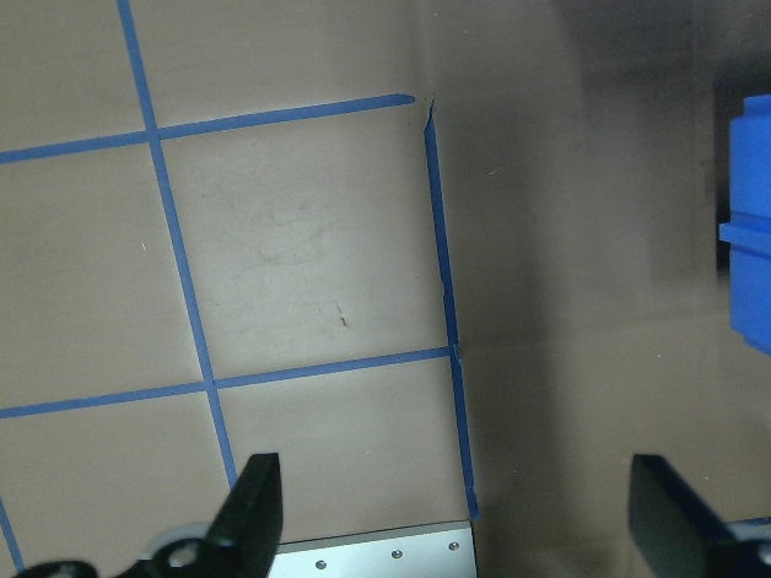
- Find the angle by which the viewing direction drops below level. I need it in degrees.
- Around 76°
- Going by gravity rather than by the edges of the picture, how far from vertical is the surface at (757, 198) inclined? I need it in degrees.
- Around 2°
